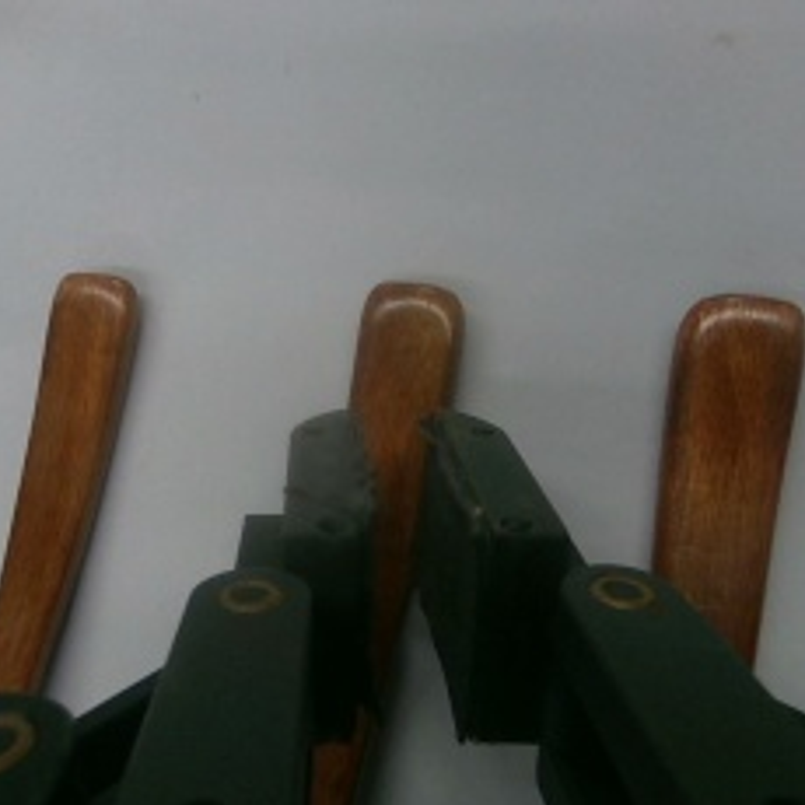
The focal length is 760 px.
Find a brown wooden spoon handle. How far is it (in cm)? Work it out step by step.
Location: (92, 316)
Edges: (22, 481), (98, 497)
Size in pixels = √((98 − 22)² + (497 − 481)²) = 78 px
Physical size ≈ 1.4 cm
Distance = focal length × physical size ÷ size in pixels = 760 × 1.4 ÷ 78 = 13.6 cm
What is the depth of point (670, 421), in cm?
10.6
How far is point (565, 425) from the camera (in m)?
0.113
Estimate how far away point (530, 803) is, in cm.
10.5
